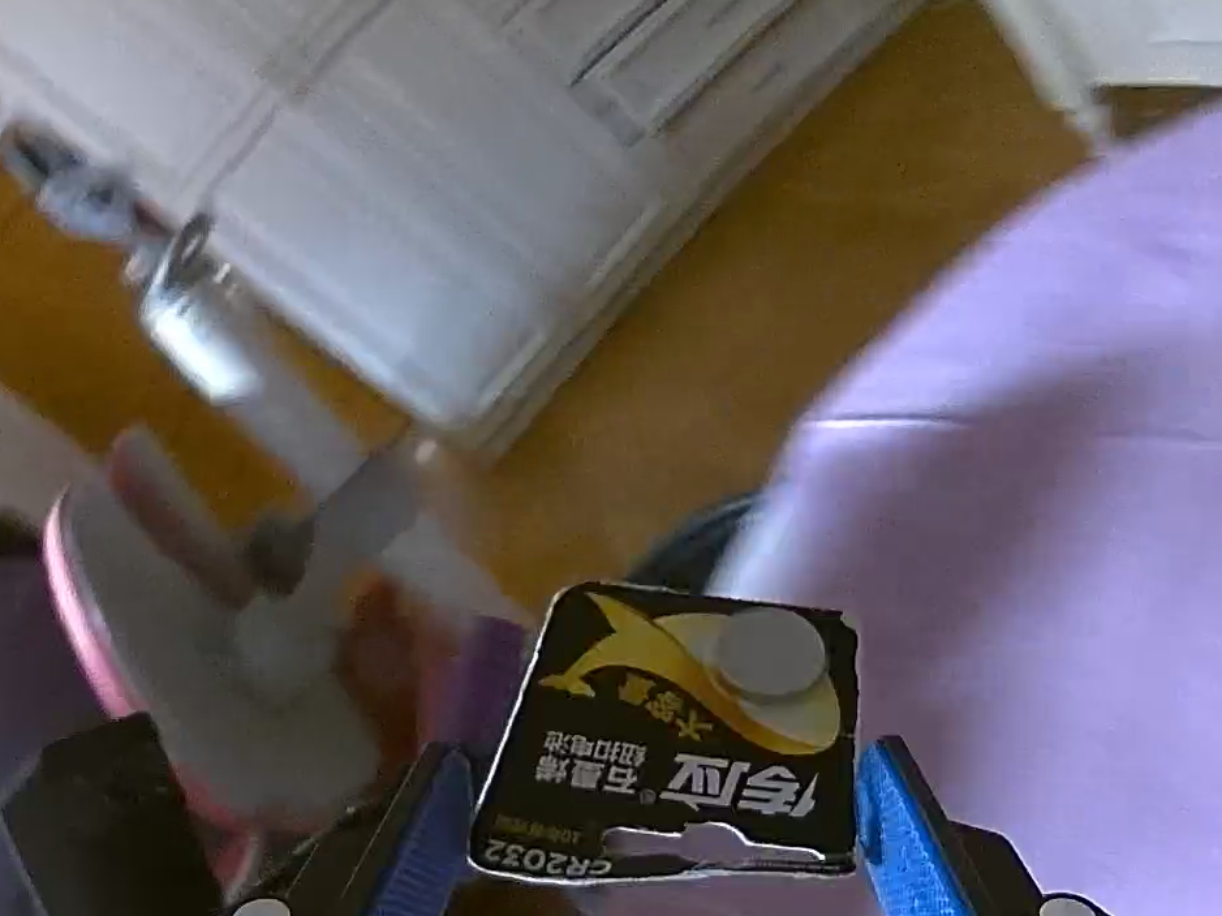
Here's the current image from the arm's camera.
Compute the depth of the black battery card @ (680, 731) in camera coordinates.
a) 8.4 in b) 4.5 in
b
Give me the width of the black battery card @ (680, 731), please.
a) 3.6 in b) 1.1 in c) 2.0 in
c
